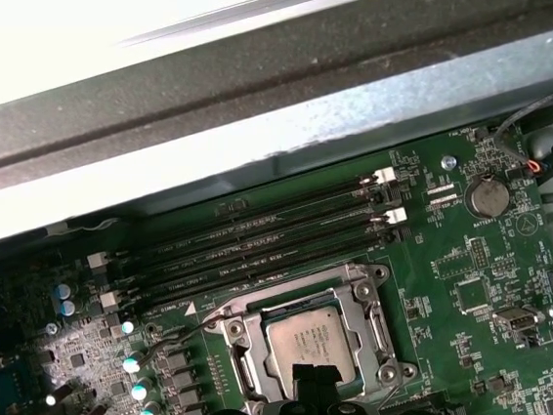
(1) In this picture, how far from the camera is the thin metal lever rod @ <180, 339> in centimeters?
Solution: 19.2 centimeters
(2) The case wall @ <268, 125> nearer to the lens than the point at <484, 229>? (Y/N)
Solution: Y
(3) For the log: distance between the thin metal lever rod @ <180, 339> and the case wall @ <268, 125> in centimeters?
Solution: 16.2 centimeters
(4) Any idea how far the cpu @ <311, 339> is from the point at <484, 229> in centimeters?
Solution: 11.0 centimeters
